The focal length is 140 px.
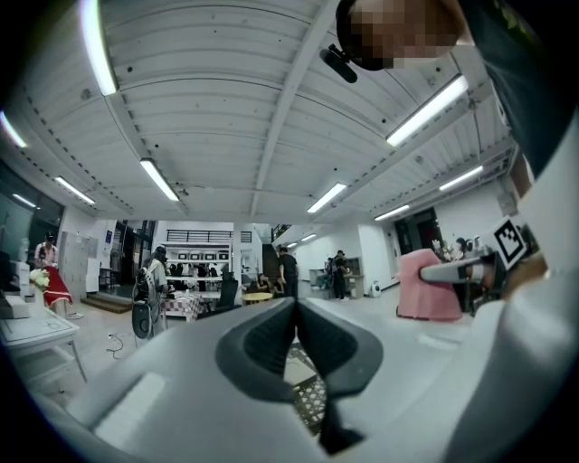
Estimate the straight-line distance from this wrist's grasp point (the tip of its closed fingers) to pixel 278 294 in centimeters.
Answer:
383.6

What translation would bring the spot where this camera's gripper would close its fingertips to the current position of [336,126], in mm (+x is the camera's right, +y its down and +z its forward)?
(556, -1455, 1410)

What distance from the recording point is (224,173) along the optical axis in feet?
7.27

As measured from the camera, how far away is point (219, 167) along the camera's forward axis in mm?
2060

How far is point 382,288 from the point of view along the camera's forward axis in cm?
406.3

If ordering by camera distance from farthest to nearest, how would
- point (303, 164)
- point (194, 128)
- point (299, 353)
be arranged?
point (303, 164) → point (194, 128) → point (299, 353)

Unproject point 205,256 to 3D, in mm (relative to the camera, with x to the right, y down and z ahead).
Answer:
(-2157, 630, 2983)

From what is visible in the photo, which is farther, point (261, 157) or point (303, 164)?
point (303, 164)

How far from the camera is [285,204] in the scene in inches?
147.89

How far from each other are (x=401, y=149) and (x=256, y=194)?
2888 mm

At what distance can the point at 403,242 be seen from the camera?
4816mm

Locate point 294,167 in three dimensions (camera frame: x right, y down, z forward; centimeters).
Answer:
(1.2, -113.5, 232.3)

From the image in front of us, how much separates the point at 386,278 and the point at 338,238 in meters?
2.34

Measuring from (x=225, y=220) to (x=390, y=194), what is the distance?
494.6 cm

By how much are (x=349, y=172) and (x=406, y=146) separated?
3.834 feet

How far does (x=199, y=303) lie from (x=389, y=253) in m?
6.08

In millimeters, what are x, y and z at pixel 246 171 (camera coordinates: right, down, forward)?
(-853, -1075, 2277)

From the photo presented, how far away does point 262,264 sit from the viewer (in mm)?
5288

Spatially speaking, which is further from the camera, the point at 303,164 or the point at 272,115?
the point at 303,164

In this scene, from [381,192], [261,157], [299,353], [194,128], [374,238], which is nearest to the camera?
[299,353]

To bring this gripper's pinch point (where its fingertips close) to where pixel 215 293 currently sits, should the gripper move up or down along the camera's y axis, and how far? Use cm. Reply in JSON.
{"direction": "down", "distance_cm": 151.6}

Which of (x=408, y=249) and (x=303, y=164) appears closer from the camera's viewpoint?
(x=303, y=164)

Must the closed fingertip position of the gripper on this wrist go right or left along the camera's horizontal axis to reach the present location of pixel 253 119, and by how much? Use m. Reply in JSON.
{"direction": "left", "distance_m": 0.496}

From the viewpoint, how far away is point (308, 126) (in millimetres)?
1517

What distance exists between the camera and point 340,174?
2.57m

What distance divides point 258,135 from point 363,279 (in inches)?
182.42

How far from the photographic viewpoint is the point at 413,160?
80.91 inches
